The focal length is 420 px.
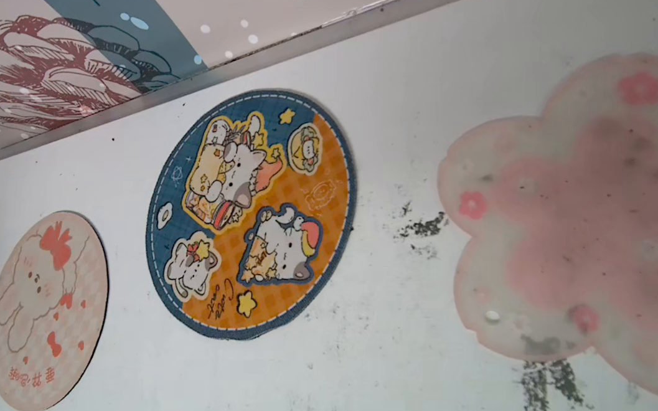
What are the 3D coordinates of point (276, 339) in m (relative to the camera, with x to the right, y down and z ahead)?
(-0.036, 0.083, 0.272)

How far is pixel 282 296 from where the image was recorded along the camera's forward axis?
277 millimetres

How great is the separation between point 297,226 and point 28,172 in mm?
357

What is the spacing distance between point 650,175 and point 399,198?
0.375ft

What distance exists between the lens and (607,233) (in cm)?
23.5

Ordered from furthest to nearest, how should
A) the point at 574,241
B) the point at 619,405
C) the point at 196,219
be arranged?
the point at 196,219 > the point at 574,241 > the point at 619,405

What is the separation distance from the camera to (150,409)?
0.28 metres

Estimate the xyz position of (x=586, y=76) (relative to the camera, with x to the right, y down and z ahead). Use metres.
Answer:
(0.132, -0.063, 0.263)

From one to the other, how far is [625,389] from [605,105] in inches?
5.14

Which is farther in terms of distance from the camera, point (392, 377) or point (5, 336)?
point (5, 336)

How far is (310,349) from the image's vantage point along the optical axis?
26.3cm

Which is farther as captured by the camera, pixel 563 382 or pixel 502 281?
pixel 502 281

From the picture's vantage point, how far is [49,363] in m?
0.33

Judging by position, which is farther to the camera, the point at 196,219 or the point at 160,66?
the point at 160,66

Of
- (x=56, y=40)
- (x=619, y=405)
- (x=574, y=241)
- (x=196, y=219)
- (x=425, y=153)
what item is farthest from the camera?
(x=56, y=40)

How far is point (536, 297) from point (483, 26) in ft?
0.52

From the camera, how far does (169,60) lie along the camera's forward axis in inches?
15.29

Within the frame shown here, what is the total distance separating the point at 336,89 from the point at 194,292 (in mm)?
174

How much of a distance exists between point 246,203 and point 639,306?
222mm

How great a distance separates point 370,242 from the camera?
0.891ft

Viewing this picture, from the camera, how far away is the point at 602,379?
217 mm

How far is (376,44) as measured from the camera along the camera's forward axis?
31.7cm

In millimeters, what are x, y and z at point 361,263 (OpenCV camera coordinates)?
(17, 34, 269)
